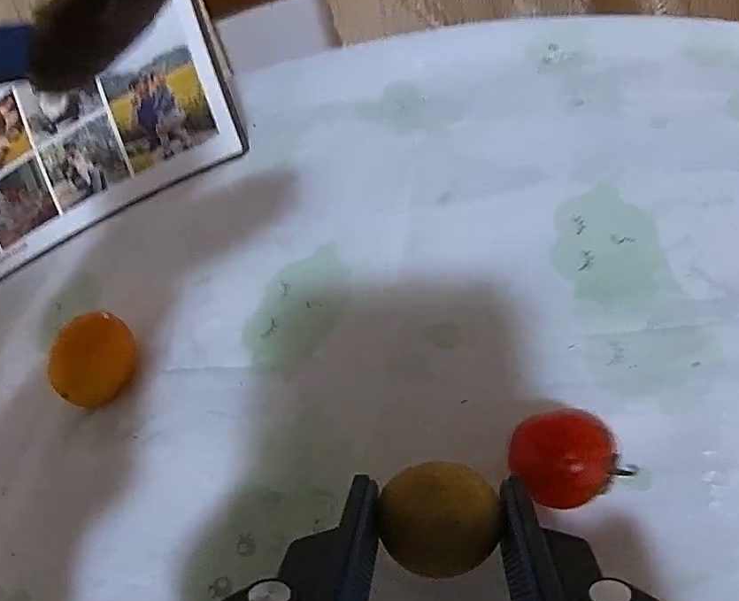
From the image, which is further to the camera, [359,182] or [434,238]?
[359,182]

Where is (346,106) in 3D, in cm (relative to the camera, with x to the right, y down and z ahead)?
(-1.8, -13.6, 36.5)

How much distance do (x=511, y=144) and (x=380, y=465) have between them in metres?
0.185

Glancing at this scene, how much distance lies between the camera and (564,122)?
0.271 meters

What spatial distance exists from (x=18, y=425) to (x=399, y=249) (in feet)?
0.663

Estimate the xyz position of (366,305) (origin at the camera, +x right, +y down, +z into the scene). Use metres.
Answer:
(-0.001, 0.002, 0.206)

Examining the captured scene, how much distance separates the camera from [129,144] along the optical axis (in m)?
0.345

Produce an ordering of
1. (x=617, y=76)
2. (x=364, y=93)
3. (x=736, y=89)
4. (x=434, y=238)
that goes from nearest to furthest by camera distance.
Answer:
(x=434, y=238), (x=736, y=89), (x=617, y=76), (x=364, y=93)

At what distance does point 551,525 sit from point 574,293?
87 mm

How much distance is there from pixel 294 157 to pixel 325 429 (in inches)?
8.10

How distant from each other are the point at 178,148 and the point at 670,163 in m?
0.303

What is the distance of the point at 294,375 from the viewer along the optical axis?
190 mm

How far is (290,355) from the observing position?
19.8 cm

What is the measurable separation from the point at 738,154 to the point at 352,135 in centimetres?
22.0

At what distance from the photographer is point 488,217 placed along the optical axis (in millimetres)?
225

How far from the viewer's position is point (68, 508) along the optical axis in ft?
0.574

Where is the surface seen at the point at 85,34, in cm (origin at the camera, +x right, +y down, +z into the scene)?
(-6.3, -5.8, 9.7)

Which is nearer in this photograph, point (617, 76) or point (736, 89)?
point (736, 89)

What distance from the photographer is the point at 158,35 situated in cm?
32.1

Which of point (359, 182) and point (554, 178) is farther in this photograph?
point (359, 182)

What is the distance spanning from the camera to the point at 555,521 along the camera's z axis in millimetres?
123

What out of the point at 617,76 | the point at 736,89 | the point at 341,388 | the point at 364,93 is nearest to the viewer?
the point at 341,388

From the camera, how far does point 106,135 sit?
0.341 metres
